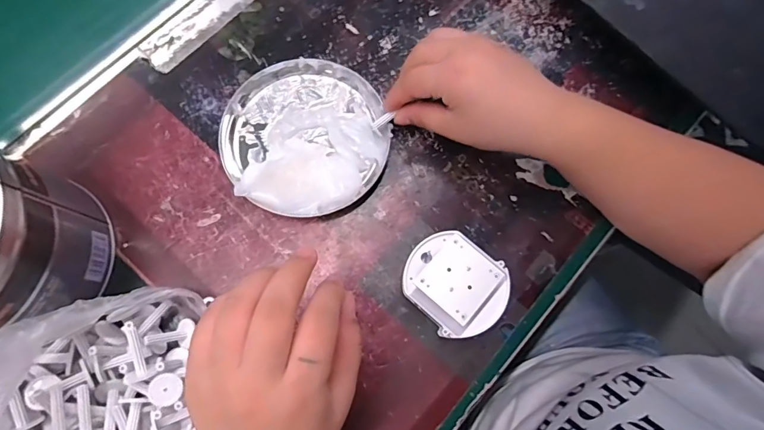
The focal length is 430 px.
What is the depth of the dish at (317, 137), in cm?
33.2
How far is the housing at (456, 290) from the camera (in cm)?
29.7
